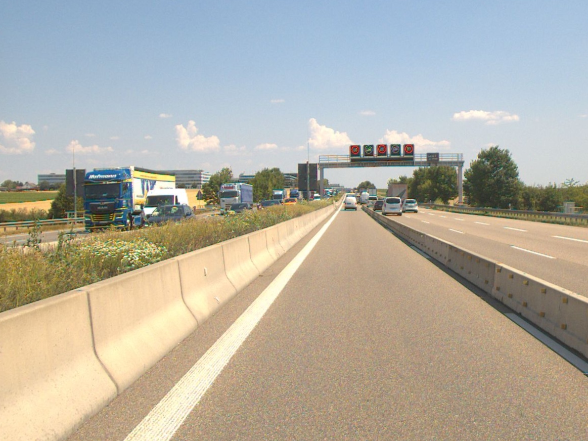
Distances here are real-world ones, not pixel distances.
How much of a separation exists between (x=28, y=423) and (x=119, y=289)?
242 centimetres

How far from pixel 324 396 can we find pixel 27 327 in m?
2.37

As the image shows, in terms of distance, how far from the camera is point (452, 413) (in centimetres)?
593

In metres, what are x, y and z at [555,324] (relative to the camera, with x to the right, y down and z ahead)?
(3.05, 1.17, 9.36)

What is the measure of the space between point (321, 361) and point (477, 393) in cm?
186

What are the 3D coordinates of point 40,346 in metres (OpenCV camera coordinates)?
(-1.63, 0.78, 5.48)

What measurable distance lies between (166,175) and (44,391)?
60.0 metres

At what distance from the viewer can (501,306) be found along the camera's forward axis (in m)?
12.0

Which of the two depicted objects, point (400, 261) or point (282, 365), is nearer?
point (282, 365)

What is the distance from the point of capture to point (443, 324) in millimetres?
10186

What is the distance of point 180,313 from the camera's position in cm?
951

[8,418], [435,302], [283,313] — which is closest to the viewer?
[8,418]

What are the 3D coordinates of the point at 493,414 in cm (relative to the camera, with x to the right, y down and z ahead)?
(148, 137, 598)

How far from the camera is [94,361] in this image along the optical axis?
6.42m

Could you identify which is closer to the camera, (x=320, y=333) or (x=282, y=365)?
(x=282, y=365)

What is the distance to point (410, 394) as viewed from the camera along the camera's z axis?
6603 millimetres

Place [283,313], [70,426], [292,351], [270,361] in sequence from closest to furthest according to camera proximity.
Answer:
[70,426] < [270,361] < [292,351] < [283,313]

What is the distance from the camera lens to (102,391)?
6262 millimetres

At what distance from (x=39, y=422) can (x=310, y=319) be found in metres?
5.91

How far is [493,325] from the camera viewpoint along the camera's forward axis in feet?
33.5

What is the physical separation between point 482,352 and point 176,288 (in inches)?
141

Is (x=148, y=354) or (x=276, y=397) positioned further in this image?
(x=148, y=354)

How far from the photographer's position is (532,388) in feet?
21.9
